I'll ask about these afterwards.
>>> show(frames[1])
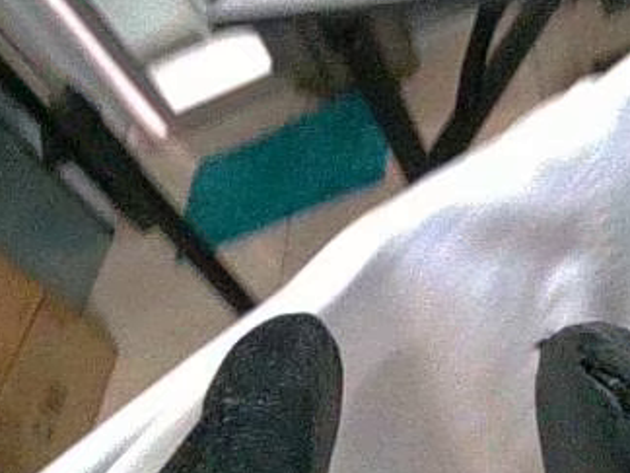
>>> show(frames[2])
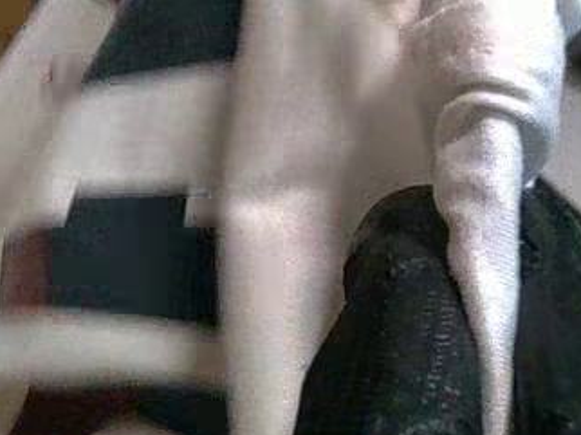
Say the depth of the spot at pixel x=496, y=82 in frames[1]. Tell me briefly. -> The camera is 81.0 cm from the spot at pixel x=496, y=82 in frames[1].
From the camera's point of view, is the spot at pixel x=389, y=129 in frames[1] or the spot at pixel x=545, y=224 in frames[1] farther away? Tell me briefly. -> I'd go with the spot at pixel x=389, y=129 in frames[1].
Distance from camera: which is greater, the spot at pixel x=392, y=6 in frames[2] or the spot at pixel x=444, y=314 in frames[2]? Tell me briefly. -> The spot at pixel x=392, y=6 in frames[2] is the more distant one.
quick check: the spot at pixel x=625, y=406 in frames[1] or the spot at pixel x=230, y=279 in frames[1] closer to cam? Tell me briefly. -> The spot at pixel x=625, y=406 in frames[1], it seems.
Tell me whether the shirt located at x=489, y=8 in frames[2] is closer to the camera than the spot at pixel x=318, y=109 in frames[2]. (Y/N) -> Y.
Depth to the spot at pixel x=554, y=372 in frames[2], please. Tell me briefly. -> Roughly 5.9 cm.
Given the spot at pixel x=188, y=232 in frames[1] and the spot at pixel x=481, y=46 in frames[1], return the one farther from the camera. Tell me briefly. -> The spot at pixel x=481, y=46 in frames[1], by depth.
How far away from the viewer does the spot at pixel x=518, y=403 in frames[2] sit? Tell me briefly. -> Close to 6.1 cm.
